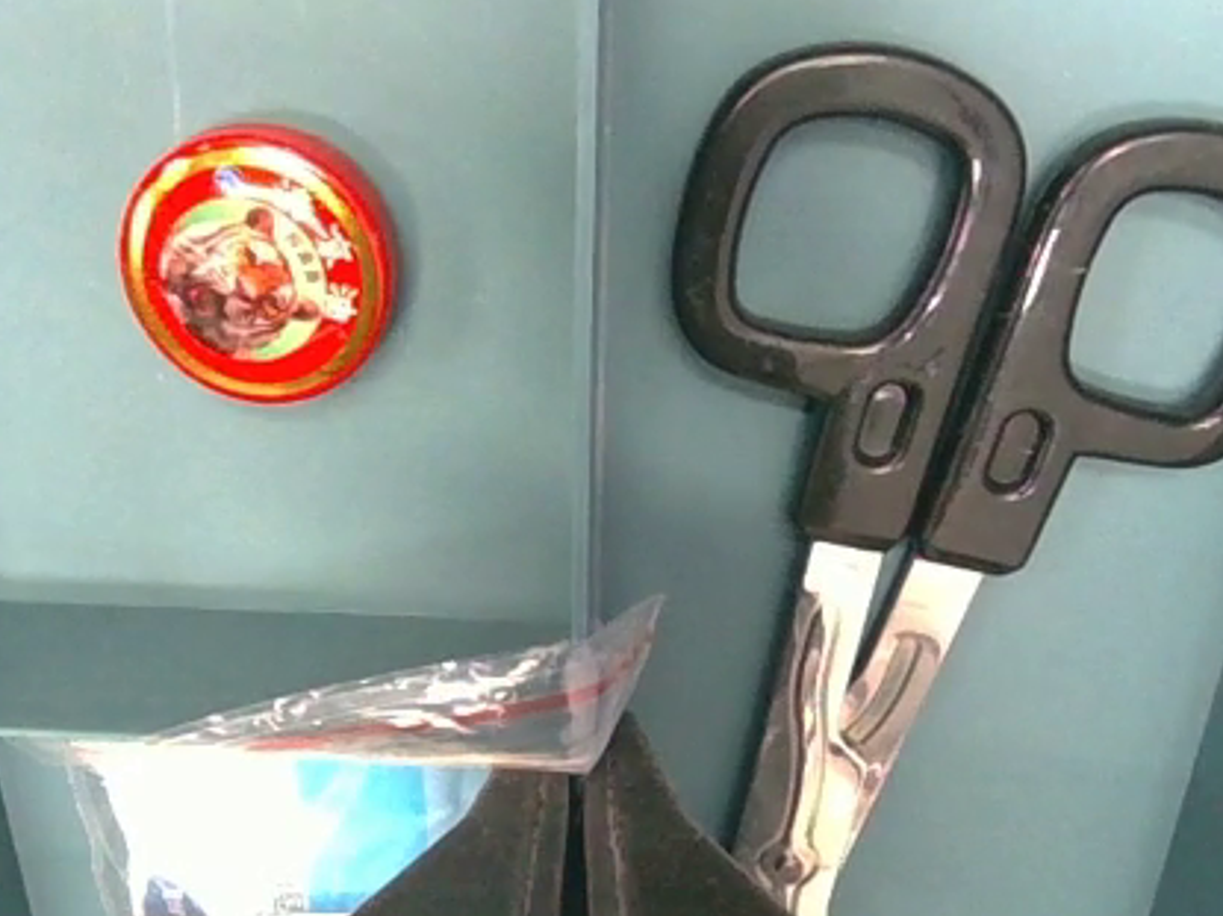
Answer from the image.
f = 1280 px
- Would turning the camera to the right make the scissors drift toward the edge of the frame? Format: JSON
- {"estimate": "no"}
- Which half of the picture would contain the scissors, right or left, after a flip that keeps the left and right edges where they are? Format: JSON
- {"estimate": "right"}
